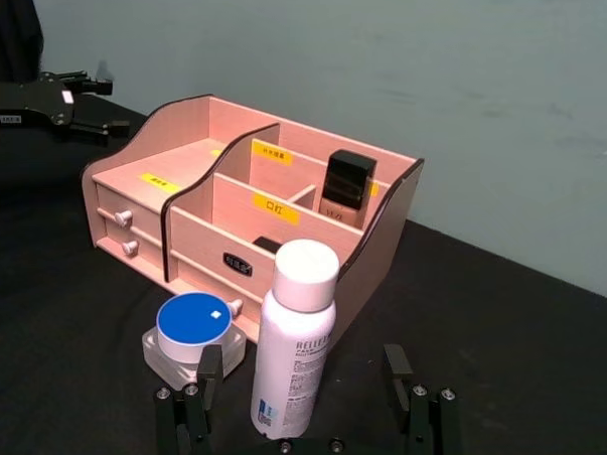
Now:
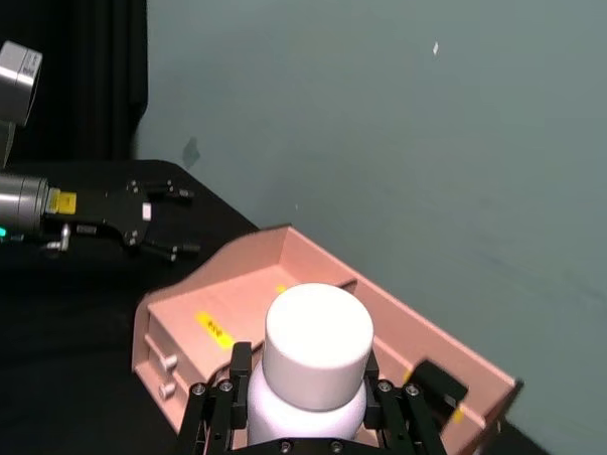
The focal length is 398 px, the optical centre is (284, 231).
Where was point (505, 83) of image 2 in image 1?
out of view
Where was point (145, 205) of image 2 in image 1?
[65, 92]
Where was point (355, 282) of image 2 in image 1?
[278, 124]
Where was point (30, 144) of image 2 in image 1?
out of view
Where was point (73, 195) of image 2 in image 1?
out of view
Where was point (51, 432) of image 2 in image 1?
[33, 296]
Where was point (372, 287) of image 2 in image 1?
[293, 123]
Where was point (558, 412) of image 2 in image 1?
[466, 207]
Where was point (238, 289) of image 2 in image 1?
[174, 156]
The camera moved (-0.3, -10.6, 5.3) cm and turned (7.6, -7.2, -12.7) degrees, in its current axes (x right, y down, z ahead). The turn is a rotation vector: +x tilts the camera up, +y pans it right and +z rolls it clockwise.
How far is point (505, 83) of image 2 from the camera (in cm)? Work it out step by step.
In image 1: out of view, so can't triangulate
Depth by eye ~ 42.2 cm
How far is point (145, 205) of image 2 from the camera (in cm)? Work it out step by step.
In image 1: (65, 92)
Lens distortion: small
With the camera's turn undone = (65, 92) rotated by (-7.6, 7.2, 12.7) degrees = (160, 119)
Disparity in y = 119 - 205 = -86 px
Pixels from centre = 119 - 231 = -112 px
Depth = (focal length * move down - pixels from centre * move ahead) / disparity = (398 * (-10.6) - (-112) * 5.3) / (-86) = (-4218.8 - (-593.6)) / (-86) = -3625.2 / (-86) = 42.2 cm
